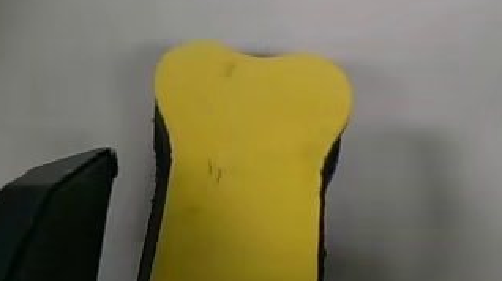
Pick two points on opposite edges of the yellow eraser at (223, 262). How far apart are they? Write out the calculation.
True size ≈ 2.9 cm
Endpoints: (145, 252), (323, 277)
Apparent size = √((323 - 145)² + (277 - 252)²) = 180 px
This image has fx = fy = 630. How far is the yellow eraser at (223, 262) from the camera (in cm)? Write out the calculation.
Depth = focal length · true size / apparent size = 630 · 2.9 / 180 = 10.2 cm
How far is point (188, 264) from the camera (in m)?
0.10
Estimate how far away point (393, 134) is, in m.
0.13
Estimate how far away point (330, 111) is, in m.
0.11
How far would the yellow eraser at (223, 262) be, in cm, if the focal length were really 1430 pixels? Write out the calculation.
Depth = focal length · true size / apparent size = 1430 · 2.9 / 180 = 23.0 cm
